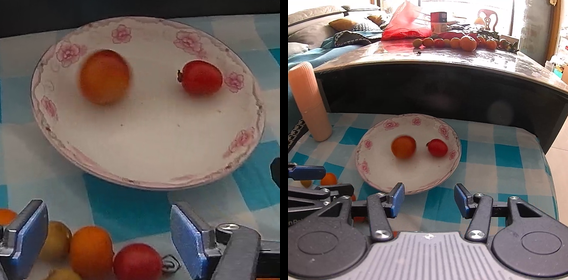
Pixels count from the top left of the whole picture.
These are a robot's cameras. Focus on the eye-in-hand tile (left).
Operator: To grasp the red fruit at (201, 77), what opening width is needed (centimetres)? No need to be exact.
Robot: 4 cm
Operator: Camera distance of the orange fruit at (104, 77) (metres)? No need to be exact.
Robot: 0.28 m
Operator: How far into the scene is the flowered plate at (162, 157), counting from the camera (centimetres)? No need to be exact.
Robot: 26 cm
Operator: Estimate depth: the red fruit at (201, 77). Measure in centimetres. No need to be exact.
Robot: 29 cm
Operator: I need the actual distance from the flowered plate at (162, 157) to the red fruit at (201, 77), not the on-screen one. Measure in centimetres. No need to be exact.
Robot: 8 cm
